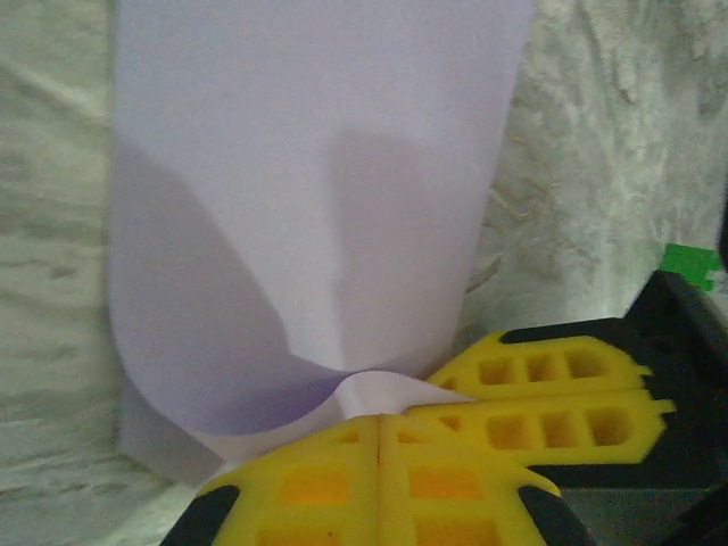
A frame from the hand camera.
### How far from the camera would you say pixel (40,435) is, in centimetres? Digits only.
6.7

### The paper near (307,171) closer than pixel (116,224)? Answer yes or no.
No.

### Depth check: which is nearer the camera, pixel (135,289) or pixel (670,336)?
pixel (135,289)

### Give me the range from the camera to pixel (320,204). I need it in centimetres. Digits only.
9.4

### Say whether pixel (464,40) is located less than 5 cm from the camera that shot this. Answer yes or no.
No.

